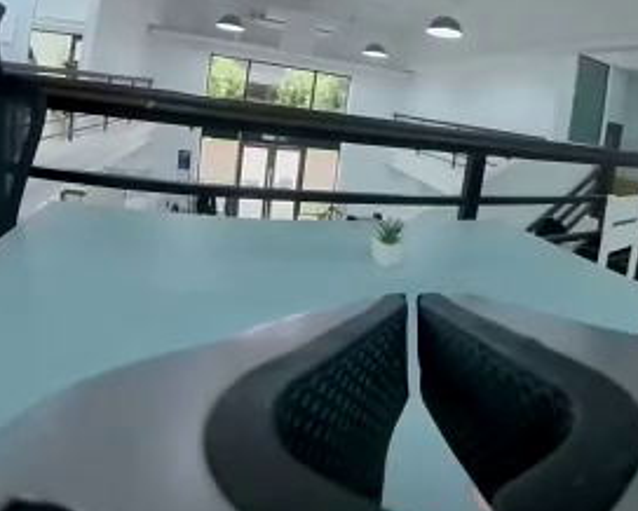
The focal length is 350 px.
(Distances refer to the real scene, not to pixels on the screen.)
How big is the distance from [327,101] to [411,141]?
18.966 feet

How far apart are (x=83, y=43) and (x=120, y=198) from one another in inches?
133.16

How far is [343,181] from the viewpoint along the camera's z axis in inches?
286.92

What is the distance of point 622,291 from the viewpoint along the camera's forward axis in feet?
2.00

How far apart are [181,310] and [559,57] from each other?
543.2 centimetres

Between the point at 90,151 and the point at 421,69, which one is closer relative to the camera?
the point at 90,151

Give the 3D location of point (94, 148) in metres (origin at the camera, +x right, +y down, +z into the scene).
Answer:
(-3.129, -1.227, 4.584)

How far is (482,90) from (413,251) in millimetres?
5562

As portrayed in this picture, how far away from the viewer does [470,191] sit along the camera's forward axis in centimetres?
107.8

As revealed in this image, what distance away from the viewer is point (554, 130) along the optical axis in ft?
13.20

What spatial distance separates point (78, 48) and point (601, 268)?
600.5 cm

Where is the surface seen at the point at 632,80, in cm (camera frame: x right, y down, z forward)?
(469.7, -230.0, 356.0)

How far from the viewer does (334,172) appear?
7.21 m

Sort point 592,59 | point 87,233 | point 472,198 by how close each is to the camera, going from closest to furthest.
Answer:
1. point 87,233
2. point 472,198
3. point 592,59

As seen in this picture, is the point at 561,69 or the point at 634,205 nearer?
the point at 634,205

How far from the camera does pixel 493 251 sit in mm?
816

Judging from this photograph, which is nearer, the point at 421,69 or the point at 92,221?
the point at 92,221

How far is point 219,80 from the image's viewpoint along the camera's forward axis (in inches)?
231.61

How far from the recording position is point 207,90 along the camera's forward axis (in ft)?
19.48

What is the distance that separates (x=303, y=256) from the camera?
71.6 centimetres

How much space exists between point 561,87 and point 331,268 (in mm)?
5017

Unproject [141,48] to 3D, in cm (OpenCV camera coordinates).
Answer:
(-341.4, -342.3, 559.0)

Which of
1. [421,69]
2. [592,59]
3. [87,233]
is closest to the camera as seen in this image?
[87,233]
